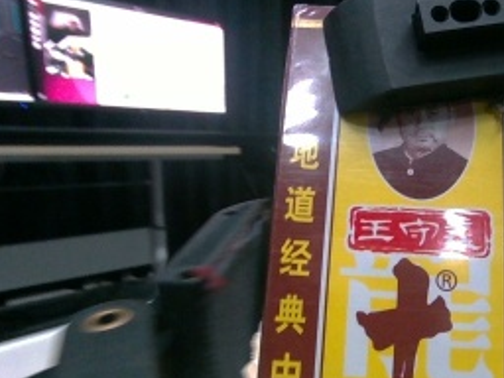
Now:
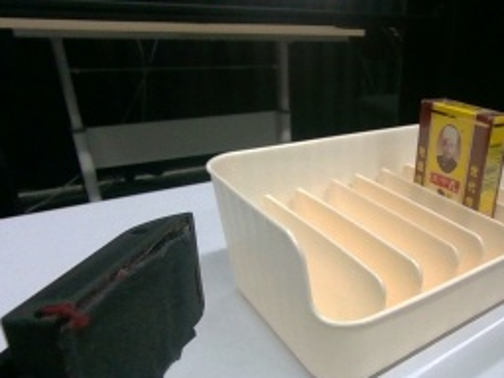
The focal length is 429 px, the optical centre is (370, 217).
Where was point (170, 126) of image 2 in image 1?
[14, 252]
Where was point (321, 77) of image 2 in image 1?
[205, 190]
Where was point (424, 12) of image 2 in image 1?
hidden
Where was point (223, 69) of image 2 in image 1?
[89, 187]
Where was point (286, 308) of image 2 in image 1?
out of view
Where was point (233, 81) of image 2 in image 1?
[101, 199]
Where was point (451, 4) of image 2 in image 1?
hidden
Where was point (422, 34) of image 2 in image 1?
hidden
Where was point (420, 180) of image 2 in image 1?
hidden
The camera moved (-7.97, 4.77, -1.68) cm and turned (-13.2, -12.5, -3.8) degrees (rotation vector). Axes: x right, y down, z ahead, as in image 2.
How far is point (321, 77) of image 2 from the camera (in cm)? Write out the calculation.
Same point in image 1: (205, 190)
Lens distortion: small
Corrected for the turn = (205, 190) rotated by (13.2, 12.5, 3.8) degrees = (306, 84)
Disparity in x = 306 − 321 = -15 px
Pixels from centre = 306 − 370 = -64 px
Depth = (focal length × move right − pixels from centre × move ahead) / disparity = (429 × (-7.97) − (-64) × (-1.68)) / (-15) = (-3419.13 − 107.52) / (-15) = -3526.65 / (-15) = 235.1 cm
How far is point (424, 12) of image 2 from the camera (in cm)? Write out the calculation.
Same point in image 1: hidden, so can't triangulate
Estimated depth ≈ 141.5 cm
